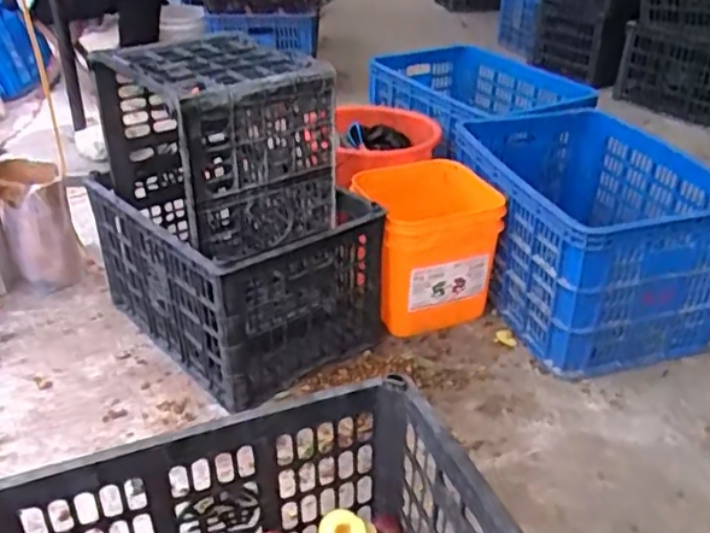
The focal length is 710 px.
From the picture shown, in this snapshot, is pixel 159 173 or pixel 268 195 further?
pixel 159 173

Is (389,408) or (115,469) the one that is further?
(389,408)

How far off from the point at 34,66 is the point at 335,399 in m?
2.278

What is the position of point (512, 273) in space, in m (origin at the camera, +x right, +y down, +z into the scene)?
(0.304, 0.013, 1.372)

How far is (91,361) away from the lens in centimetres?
130.2

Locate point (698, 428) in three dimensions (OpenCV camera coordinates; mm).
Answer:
(573, 270, 1176)

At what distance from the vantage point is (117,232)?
4.423 feet

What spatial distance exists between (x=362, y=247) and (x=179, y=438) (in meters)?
0.576

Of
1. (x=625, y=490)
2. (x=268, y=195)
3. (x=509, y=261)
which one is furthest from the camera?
(x=509, y=261)

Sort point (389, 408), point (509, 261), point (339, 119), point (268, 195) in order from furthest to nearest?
1. point (339, 119)
2. point (509, 261)
3. point (268, 195)
4. point (389, 408)

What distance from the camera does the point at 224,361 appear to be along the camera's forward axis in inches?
45.27

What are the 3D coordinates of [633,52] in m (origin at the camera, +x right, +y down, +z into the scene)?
(0.991, -0.761, 2.546)

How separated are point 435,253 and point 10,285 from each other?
897 mm

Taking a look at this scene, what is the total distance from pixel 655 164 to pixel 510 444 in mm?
681

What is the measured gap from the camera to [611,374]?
1.269 meters

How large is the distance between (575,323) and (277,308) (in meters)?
0.513

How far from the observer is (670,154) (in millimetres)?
1425

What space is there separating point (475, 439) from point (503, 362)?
215mm

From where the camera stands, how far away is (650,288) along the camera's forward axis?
1.203m

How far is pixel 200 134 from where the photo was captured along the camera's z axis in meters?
1.103

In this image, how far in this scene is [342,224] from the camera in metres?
1.200

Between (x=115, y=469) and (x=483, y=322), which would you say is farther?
(x=483, y=322)

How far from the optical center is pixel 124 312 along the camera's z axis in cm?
143.5
